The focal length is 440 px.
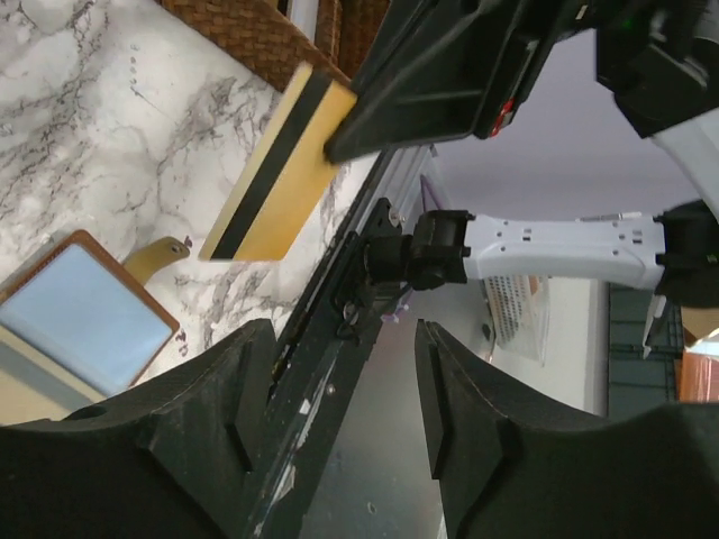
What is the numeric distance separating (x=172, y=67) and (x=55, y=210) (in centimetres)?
15.8

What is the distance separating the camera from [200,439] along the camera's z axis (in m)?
0.086

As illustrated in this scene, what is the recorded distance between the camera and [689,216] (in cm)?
39.8

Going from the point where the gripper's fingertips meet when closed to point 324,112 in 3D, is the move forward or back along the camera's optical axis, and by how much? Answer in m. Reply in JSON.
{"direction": "forward", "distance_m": 0.024}

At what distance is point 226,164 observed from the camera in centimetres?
40.8

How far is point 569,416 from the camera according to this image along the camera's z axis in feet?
0.228

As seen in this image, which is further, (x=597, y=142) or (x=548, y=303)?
(x=548, y=303)

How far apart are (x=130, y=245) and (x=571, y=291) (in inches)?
111.89

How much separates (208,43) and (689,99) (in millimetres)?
373

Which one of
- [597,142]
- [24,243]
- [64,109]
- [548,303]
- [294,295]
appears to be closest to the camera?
[24,243]

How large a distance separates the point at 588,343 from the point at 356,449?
2428mm

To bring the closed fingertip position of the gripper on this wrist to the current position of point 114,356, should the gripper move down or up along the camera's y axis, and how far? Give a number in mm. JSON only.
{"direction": "down", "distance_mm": 37}

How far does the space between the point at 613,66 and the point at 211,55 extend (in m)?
0.329

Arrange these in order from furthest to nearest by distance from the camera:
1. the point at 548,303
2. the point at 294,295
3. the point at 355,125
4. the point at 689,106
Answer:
1. the point at 548,303
2. the point at 294,295
3. the point at 689,106
4. the point at 355,125

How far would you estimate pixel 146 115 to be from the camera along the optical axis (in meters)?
0.342

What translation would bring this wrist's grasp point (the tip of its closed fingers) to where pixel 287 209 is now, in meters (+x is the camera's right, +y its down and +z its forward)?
(-0.027, -0.048, 0.047)

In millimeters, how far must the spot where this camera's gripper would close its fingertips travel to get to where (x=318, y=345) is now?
371

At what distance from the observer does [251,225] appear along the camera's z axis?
18.6 centimetres

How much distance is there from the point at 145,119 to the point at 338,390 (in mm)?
355

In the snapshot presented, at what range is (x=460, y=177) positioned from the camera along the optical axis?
825 millimetres

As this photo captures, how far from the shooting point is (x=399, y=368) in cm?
66.8

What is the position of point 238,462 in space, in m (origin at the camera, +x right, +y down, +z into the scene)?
(-0.032, 0.047, 0.111)

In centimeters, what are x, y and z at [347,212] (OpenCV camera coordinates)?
(-2.0, -8.1, 57.4)

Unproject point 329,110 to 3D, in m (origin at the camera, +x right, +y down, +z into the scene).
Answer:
(-0.013, -0.065, 0.174)

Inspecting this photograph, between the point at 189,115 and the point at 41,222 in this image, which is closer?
the point at 41,222

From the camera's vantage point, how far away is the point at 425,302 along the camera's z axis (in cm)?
75.6
